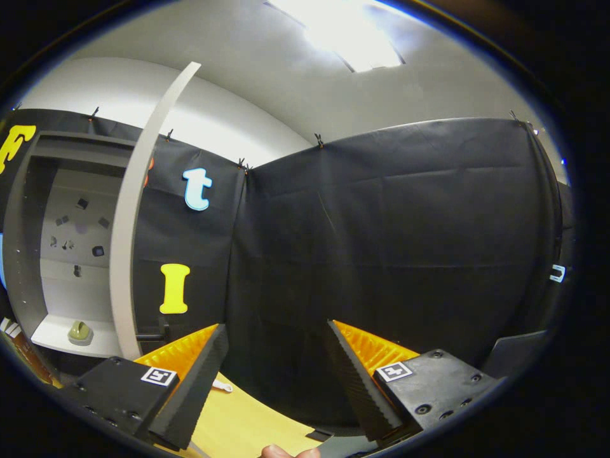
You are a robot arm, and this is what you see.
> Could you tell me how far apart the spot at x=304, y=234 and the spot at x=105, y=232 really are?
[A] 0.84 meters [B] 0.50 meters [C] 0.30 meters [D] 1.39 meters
[A]
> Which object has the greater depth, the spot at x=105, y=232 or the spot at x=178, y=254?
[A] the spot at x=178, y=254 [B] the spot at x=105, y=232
[A]
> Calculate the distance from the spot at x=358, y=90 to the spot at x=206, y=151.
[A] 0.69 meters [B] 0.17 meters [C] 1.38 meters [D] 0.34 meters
[C]
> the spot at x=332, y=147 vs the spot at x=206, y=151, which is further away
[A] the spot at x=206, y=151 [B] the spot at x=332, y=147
[A]
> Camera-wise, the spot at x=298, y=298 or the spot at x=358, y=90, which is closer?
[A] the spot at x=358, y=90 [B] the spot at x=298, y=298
[B]
